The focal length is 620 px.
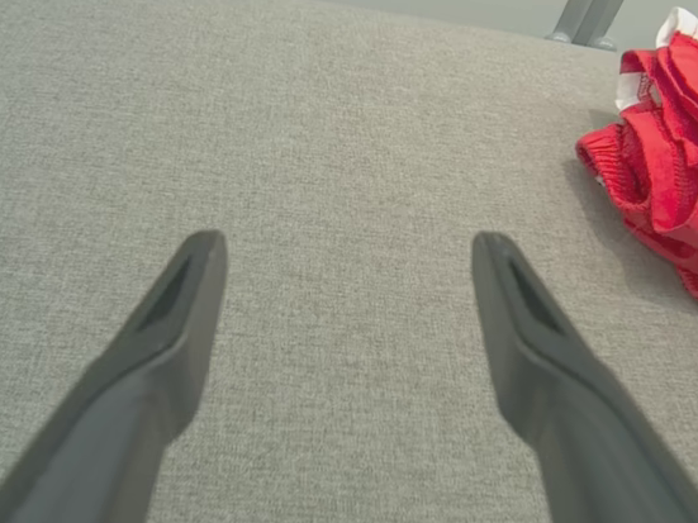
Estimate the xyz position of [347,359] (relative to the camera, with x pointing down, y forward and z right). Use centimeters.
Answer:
(3.6, 23.3, 0.0)

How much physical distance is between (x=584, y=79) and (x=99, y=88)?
1.011ft

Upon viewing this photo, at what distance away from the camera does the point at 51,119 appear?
28.6 cm

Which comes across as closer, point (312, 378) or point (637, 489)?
point (637, 489)

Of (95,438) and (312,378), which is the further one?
(312,378)

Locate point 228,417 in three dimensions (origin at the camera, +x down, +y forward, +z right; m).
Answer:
(0.052, 0.211, -0.040)

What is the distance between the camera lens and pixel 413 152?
314 mm

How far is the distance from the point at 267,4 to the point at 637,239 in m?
0.281

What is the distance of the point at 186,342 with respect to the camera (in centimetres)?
8.2

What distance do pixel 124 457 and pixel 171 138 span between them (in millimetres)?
244

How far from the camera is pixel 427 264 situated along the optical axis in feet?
0.878

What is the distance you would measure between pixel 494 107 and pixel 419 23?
119mm

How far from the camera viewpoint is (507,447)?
224 mm

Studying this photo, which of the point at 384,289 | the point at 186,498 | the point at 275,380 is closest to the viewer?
the point at 186,498

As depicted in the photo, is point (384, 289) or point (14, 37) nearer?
point (384, 289)

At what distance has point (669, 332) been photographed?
0.881 ft

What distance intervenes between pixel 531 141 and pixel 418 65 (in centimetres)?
8.8

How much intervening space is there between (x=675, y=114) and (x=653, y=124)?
0.045 feet

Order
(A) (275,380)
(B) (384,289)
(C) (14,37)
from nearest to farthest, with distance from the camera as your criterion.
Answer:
1. (A) (275,380)
2. (B) (384,289)
3. (C) (14,37)

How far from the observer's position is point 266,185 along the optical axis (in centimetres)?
28.1

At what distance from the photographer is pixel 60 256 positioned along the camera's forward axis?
9.39 inches

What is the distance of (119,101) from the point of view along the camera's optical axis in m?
0.303

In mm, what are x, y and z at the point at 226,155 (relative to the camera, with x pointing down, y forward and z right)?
(-51, 288, -58)
